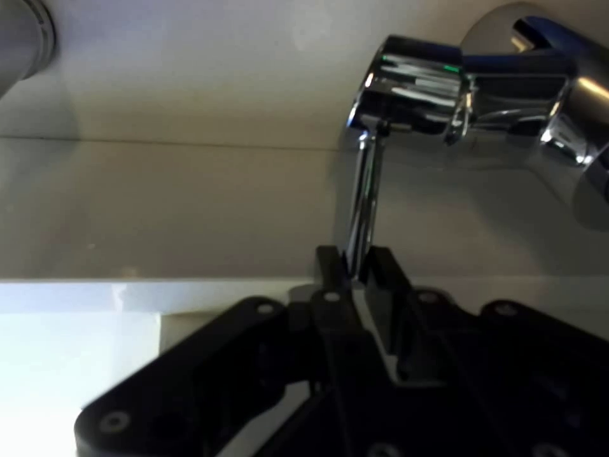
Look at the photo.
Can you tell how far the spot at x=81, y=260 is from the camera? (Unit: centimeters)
17.9
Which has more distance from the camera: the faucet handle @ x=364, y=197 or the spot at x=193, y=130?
spot at x=193, y=130
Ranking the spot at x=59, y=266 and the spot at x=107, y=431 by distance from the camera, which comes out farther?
spot at x=59, y=266
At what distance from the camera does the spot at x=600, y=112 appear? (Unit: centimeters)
17.4
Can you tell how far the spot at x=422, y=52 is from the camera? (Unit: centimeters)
17.6
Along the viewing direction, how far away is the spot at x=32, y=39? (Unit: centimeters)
18.8
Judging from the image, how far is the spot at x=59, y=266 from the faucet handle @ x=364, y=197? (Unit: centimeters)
12.0
